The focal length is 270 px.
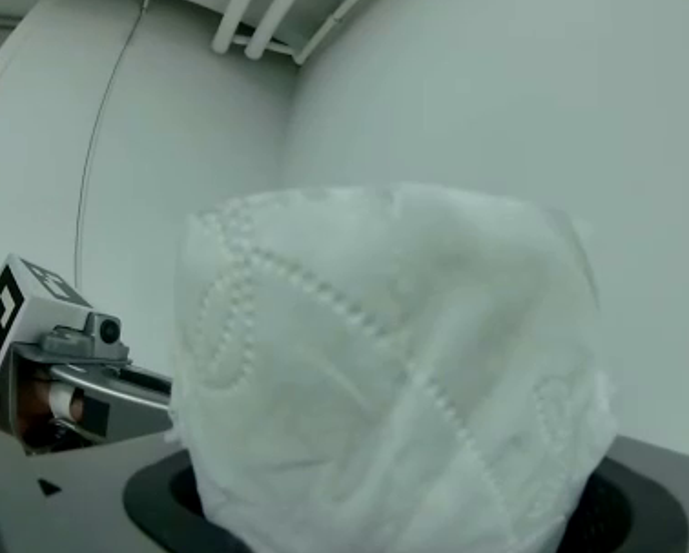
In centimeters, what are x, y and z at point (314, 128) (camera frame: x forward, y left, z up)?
(109.6, 14.0, 62.0)

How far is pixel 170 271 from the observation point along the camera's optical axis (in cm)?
104.0

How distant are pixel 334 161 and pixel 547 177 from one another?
701mm

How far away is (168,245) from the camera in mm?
1048

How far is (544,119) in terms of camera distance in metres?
0.337

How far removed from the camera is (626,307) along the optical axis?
0.755ft

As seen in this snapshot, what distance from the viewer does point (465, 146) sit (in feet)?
1.532

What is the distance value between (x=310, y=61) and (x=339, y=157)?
101.7cm

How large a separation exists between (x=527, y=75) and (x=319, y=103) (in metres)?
0.951

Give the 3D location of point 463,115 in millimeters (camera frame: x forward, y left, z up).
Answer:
(476, -231, 328)

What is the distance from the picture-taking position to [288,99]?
1.465 meters

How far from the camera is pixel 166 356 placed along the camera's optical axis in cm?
97.6

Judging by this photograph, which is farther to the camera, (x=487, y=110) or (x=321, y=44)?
(x=321, y=44)

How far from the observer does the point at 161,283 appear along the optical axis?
1.014 metres

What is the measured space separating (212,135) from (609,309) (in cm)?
153.1

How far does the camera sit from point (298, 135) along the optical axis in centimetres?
125.0

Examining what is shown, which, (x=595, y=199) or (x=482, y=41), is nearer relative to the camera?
(x=595, y=199)

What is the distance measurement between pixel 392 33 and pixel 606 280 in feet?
3.187

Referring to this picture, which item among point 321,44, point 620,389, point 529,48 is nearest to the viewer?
point 620,389

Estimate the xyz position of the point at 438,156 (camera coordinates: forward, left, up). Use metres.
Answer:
(0.523, -0.189, 0.253)

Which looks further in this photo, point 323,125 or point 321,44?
point 321,44

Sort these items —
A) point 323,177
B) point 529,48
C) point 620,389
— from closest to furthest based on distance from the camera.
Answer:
point 620,389 < point 529,48 < point 323,177

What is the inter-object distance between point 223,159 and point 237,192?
177 millimetres
